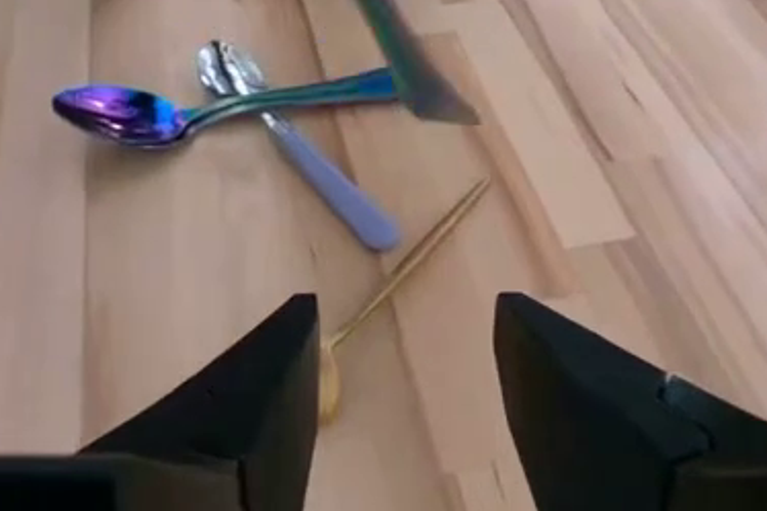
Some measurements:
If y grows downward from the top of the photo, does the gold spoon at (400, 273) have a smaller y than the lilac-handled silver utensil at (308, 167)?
No
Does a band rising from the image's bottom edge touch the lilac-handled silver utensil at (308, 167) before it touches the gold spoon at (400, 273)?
No
